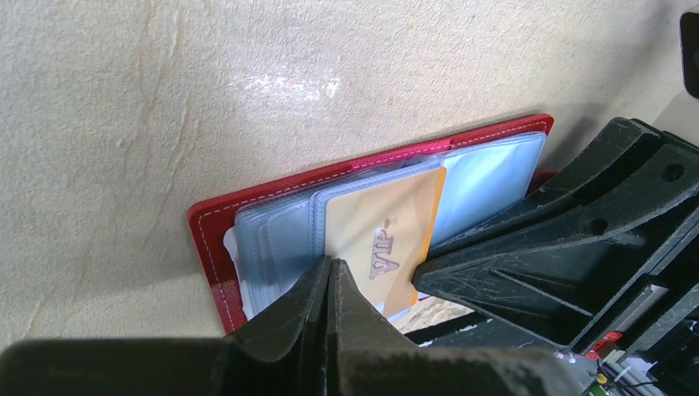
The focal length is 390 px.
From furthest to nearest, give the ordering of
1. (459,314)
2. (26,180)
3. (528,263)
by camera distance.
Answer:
(459,314) → (528,263) → (26,180)

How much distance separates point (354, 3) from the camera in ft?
0.356

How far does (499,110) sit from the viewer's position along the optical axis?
0.541ft

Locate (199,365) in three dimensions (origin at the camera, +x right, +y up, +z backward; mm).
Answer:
(-12, -14, -31)

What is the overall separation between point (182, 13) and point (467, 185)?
0.417ft

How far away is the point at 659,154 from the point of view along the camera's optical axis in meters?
0.153

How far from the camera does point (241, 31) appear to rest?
9.9 cm

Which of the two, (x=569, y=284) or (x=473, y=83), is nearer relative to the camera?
(x=473, y=83)

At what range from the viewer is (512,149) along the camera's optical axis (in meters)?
0.170

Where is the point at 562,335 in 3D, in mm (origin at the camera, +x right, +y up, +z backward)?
(101, -65, -181)

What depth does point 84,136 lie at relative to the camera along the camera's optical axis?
0.313 ft

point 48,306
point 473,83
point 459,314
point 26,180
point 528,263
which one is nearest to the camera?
point 26,180

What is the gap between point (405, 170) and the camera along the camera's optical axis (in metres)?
0.146

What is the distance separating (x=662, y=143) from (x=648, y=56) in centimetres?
6.3

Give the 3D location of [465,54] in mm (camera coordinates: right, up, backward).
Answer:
(41, 51, -138)

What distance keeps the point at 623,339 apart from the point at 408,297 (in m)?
0.098

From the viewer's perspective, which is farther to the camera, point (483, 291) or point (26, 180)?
point (483, 291)

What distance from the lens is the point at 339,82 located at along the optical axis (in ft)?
0.396

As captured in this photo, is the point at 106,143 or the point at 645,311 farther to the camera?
the point at 645,311

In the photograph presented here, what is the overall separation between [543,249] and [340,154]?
97 mm

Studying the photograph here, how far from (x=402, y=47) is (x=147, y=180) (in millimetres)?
88

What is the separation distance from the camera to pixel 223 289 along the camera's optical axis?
142mm

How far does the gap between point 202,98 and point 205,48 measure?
0.013 metres
